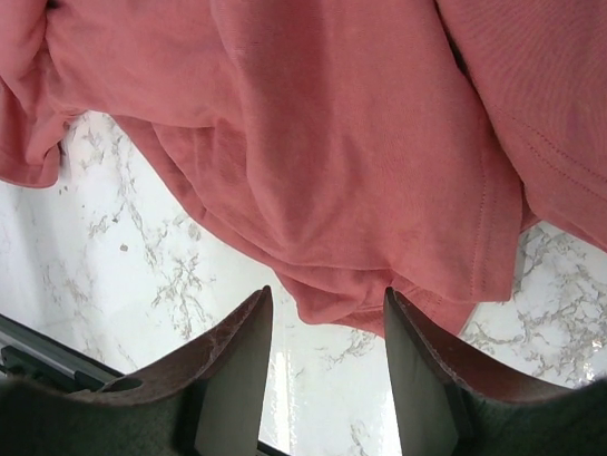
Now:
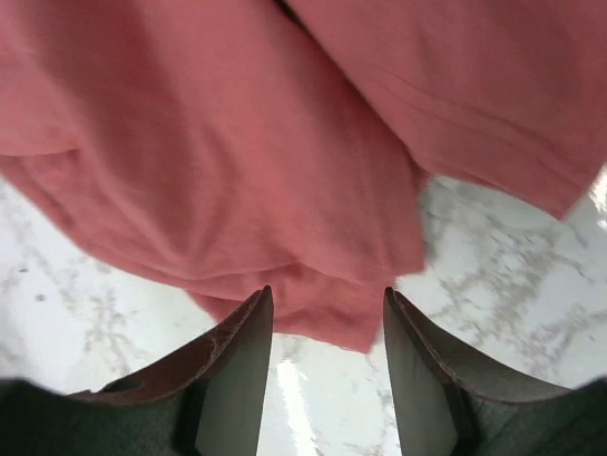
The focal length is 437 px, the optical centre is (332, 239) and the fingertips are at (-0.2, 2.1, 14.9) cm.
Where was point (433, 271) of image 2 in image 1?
[514, 303]
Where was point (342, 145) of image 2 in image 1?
[472, 181]
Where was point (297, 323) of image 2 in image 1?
[372, 322]
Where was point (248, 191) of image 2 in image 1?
[366, 199]
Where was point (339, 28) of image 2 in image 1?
[503, 87]
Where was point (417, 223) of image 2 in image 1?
[513, 259]
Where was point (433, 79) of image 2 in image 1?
[574, 146]
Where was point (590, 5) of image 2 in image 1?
out of view
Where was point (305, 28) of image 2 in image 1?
[472, 80]
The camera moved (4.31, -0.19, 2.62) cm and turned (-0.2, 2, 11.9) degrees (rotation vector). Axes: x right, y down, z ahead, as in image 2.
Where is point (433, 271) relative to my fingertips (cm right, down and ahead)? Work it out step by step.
Match in image 1: (514, 303)
Lens distortion: small
Corrected for the turn = (514, 303) rotated by (0.2, -2, -11.9) degrees = (505, 264)
Parallax in x = 505 - 433 = 72 px
Pixels from centre = 505 - 332 = 173 px
Depth = (focal length × move right - pixels from centre × move ahead) / parallax = (437 × 4.31 - 173 × 2.62) / 72 = (1883.47 - 453.26) / 72 = 1430.21 / 72 = 19.9 cm
Right of the camera = (x - centre x) × depth / focal length = (433 - 332) × 19.9 / 437 = 4.6 cm
Down from the camera = (y - centre y) × depth / focal length = (271 - 239) × 19.9 / 437 = 1.5 cm
Offset = (right, down, depth) - fingertips = (4.6, 1.5, 19.9) - (-0.2, 2.1, 14.9) = (4.8, -0.6, 5.0) cm
Between the fingers? no
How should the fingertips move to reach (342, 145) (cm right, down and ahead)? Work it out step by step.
Match in image 1: (472, 181)
Lens distortion: small
Corrected for the turn = (472, 181) rotated by (0.2, -2, -11.9) degrees = (441, 154)
Parallax in x = 441 - 342 = 99 px
Pixels from centre = 441 - 332 = 109 px
Depth = (focal length × move right - pixels from centre × move ahead) / parallax = (437 × 4.31 - 109 × 2.62) / 99 = (1883.47 - 285.58) / 99 = 1597.89 / 99 = 16.1 cm
Right of the camera = (x - centre x) × depth / focal length = (342 - 332) × 16.1 / 437 = 0.4 cm
Down from the camera = (y - centre y) × depth / focal length = (145 - 239) × 16.1 / 437 = -3.5 cm
Offset = (right, down, depth) - fingertips = (0.4, -3.5, 16.1) - (-0.2, 2.1, 14.9) = (0.6, -5.6, 1.2) cm
Between the fingers? no
